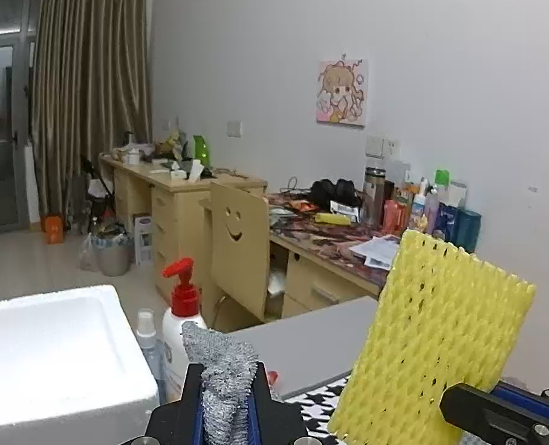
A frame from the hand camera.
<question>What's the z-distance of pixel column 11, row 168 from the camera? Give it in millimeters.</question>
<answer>around 2995 mm</answer>
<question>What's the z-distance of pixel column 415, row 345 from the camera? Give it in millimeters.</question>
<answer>around 156 mm</answer>
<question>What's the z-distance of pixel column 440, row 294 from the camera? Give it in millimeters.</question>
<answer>around 154 mm</answer>
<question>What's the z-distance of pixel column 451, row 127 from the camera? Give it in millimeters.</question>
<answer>around 1214 mm</answer>
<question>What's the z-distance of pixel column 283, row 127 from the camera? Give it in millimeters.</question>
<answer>around 1965 mm</answer>
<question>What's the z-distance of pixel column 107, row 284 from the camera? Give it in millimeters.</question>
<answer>around 2271 mm</answer>
